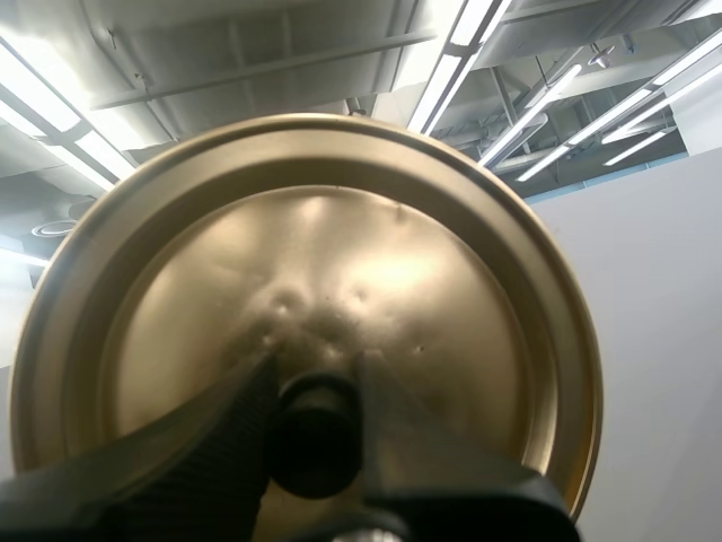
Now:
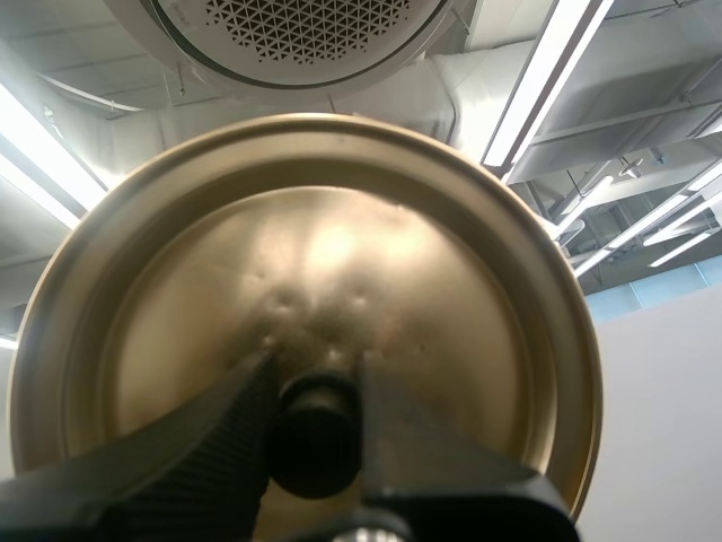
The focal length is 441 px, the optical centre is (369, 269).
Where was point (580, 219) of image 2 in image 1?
[543, 113]
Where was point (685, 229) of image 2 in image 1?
[642, 128]
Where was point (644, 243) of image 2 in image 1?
[602, 141]
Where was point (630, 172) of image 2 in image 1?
[599, 61]
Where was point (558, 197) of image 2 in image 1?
[525, 88]
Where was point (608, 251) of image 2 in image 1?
[567, 147]
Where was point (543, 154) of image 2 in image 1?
[513, 34]
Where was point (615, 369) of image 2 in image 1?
[566, 244]
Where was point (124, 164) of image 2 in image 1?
[31, 21]
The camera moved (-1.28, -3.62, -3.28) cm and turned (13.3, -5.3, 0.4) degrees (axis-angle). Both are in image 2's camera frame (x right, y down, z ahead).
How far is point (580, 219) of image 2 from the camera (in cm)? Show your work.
In image 1: (543, 113)
Lens distortion: small
Corrected for the turn = (543, 113) rotated by (-13.3, 5.3, -0.4) degrees = (580, 216)
Parallax in y = 216 - 219 = -3 px, too small to triangulate
Depth by eye ≈ 457.1 cm
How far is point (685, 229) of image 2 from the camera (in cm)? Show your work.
In image 1: (642, 128)
Lens distortion: small
Corrected for the turn = (642, 128) rotated by (-13.3, 5.3, -0.4) degrees = (686, 228)
Parallax in x = 686 - 685 = 1 px, too small to triangulate
Depth by eye ≈ 495.3 cm
